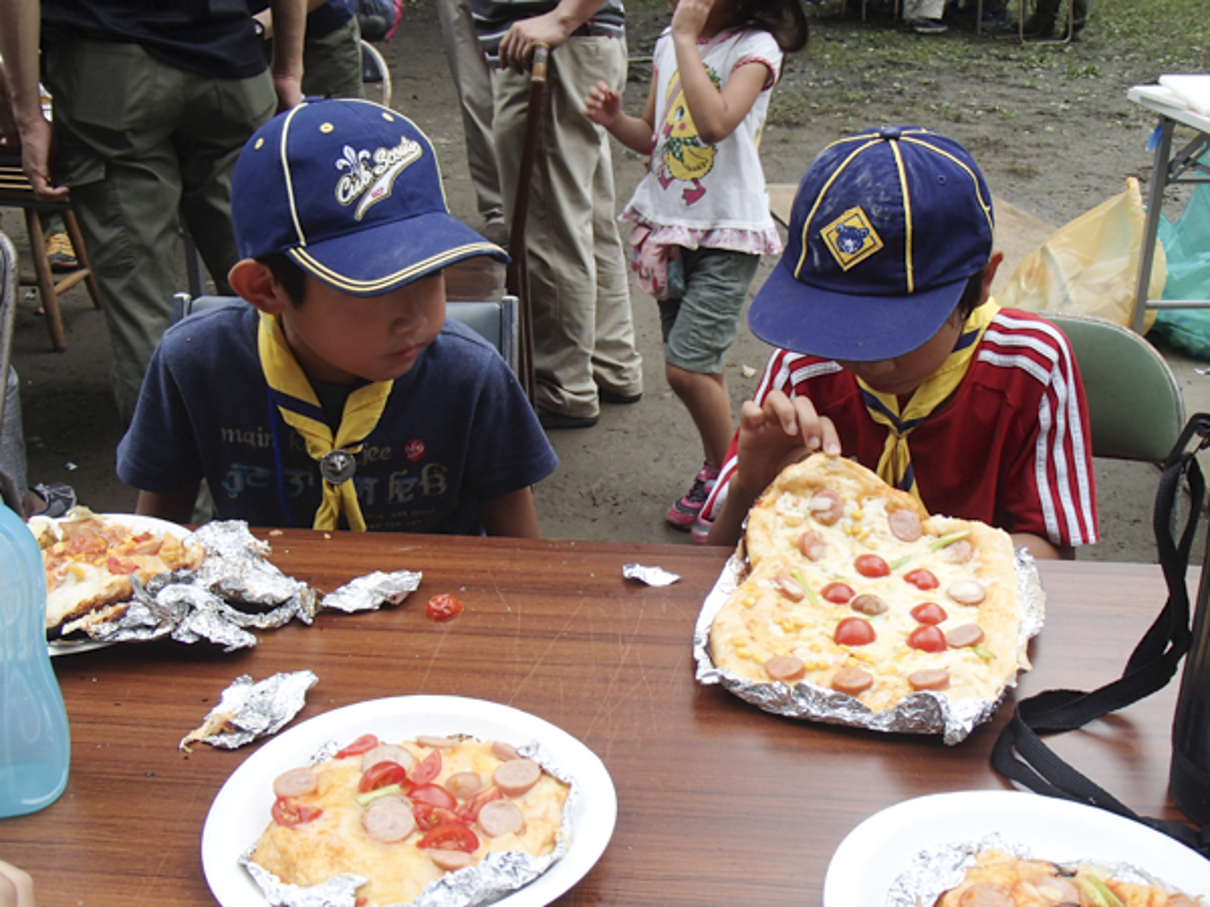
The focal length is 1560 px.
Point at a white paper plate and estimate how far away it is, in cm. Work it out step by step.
Location: (138, 527)
Edges: (67, 654), (154, 516)
Size in pixels = sqrt((154 - 67)**2 + (654 - 516)**2) = 163 px
Physical size ~ 15.4 cm
Distance = focal length * physical size / size in pixels = 1560 * 15.4 / 163 = 147.4 cm
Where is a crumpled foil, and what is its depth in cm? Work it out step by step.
Location: (848, 706)
Edges: (698, 674), (1025, 662)
Size in pixels = sqrt((1025 - 698)**2 + (674 - 662)**2) = 327 px
Physical size ~ 25.7 cm
Distance = focal length * physical size / size in pixels = 1560 * 25.7 / 327 = 122.6 cm
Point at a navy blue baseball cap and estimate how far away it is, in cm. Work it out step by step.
Location: (347, 198)
Edges: (238, 158), (507, 256)
Size in pixels = sqrt((507 - 238)**2 + (256 - 158)**2) = 286 px
Physical size ~ 26.7 cm
Distance = focal length * physical size / size in pixels = 1560 * 26.7 / 286 = 145.6 cm
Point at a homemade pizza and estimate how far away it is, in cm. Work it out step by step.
Location: (868, 591)
Edges: (751, 567), (1017, 627)
Size in pixels = sqrt((1017 - 751)**2 + (627 - 567)**2) = 273 px
Physical size ~ 23.5 cm
Distance = focal length * physical size / size in pixels = 1560 * 23.5 / 273 = 134.3 cm
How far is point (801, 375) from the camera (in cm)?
170.5
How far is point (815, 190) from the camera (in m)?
1.530
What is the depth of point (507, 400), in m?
1.711
